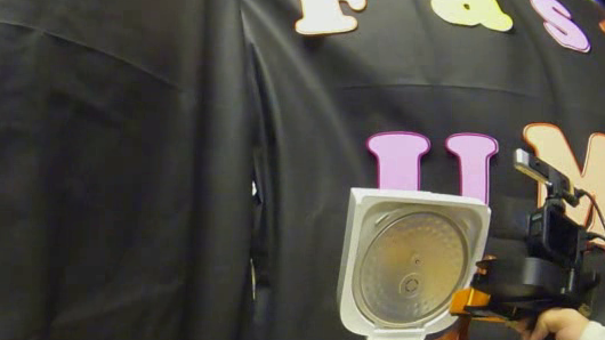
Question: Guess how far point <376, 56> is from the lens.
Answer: Around 0.923 m.

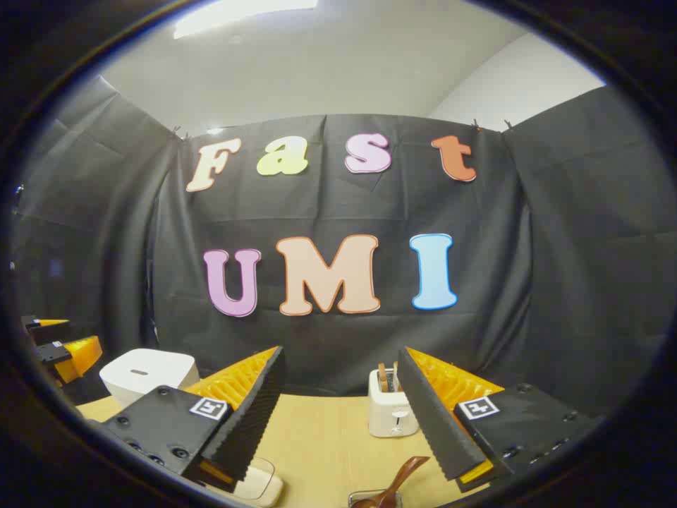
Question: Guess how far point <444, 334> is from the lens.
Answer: Around 0.699 m.

